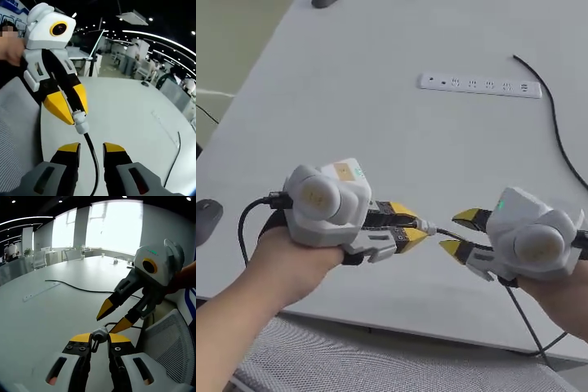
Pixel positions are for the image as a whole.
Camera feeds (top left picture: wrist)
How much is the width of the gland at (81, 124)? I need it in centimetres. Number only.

1.7

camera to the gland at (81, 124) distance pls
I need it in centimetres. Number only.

11.4

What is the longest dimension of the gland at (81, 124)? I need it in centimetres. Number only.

3.4

